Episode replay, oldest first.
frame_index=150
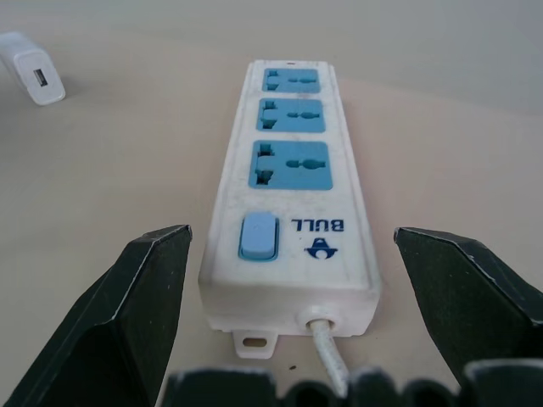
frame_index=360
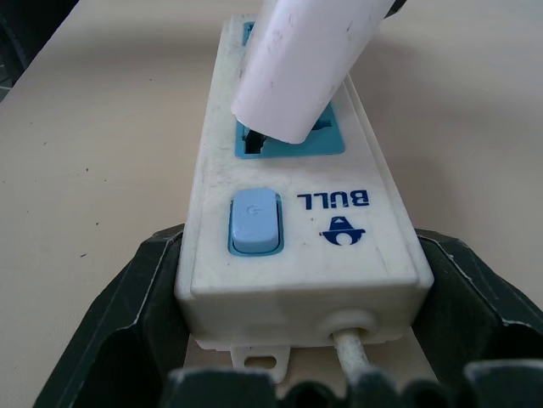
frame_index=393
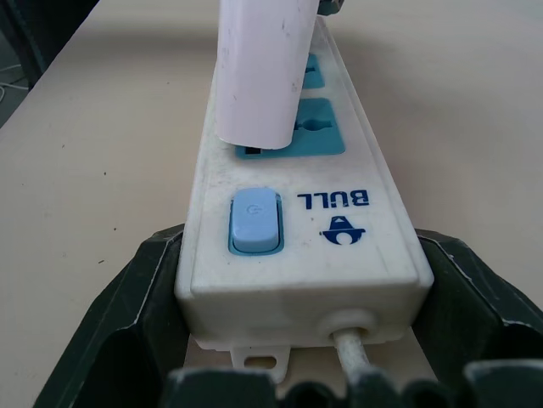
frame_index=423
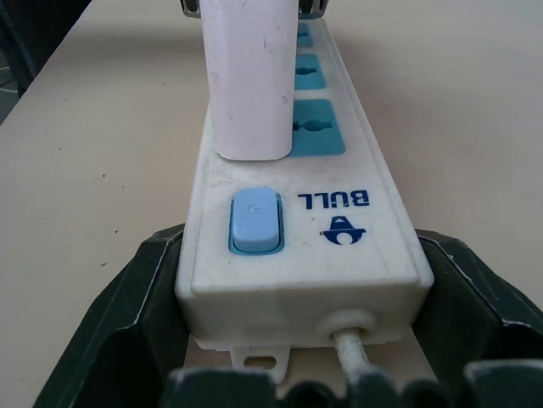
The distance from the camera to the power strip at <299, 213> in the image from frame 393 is eight centimetres.
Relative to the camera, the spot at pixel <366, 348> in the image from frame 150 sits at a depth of thirteen centimetres.
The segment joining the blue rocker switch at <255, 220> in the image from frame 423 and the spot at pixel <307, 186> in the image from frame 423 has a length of two centimetres.
